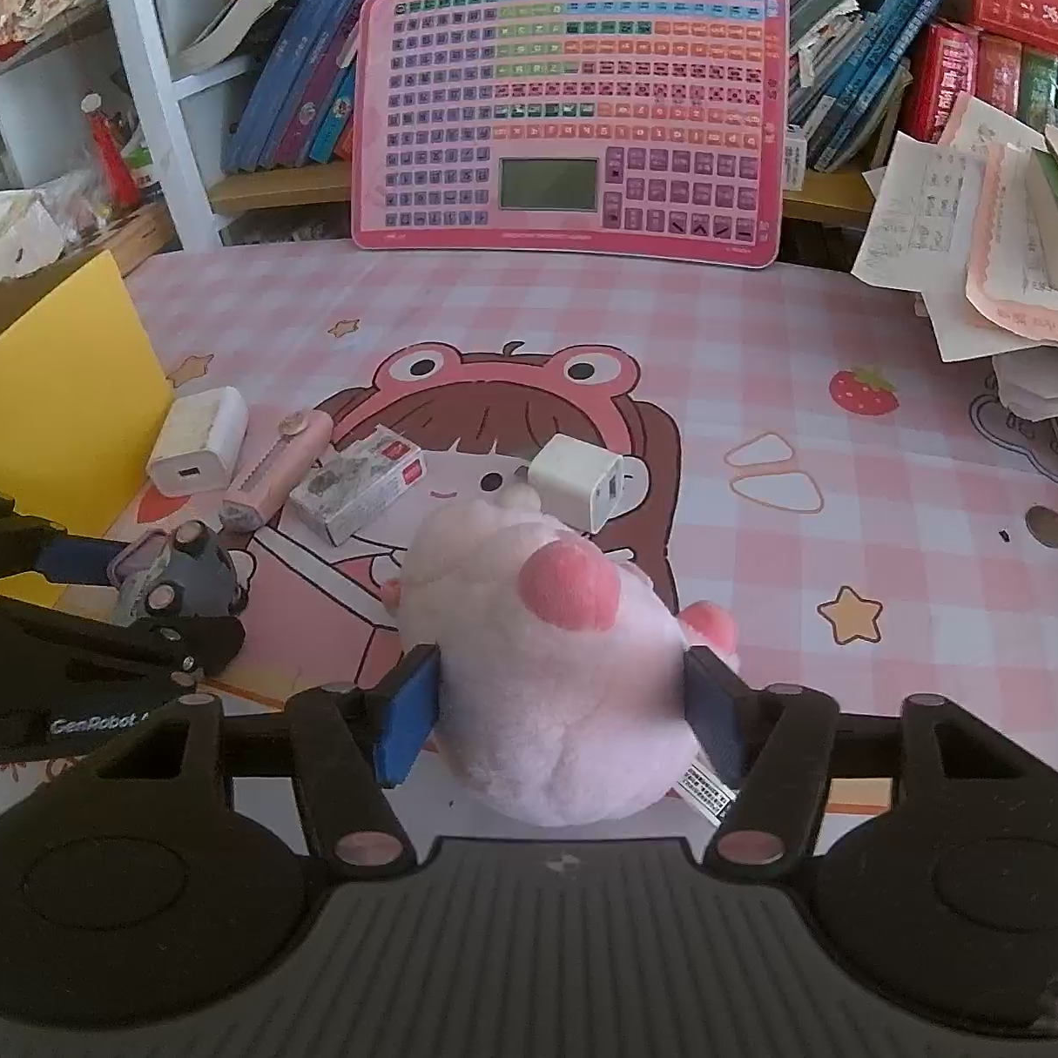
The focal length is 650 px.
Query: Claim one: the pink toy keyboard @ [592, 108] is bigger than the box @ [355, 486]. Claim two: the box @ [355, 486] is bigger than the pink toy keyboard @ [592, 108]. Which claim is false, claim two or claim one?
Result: claim two
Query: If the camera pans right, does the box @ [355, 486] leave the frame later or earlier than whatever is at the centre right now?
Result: earlier
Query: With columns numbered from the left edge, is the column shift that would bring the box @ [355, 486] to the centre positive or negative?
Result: positive
